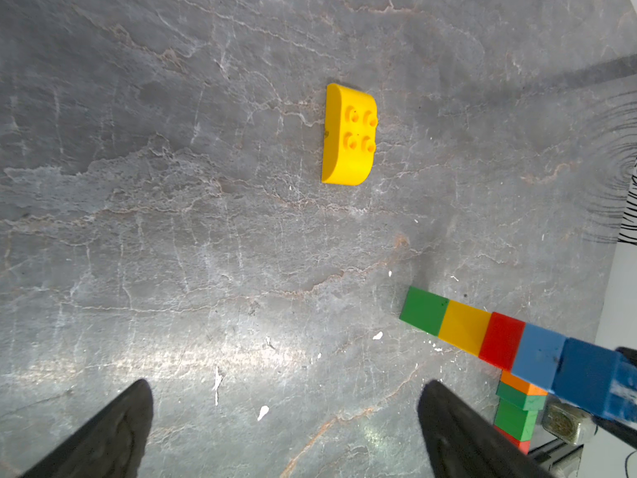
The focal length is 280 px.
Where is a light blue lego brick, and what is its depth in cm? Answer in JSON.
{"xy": [538, 356], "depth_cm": 16.7}
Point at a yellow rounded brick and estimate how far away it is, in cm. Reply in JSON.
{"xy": [350, 134], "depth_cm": 18.5}
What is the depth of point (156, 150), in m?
0.15
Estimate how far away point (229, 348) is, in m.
0.18
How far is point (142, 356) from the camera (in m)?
0.16
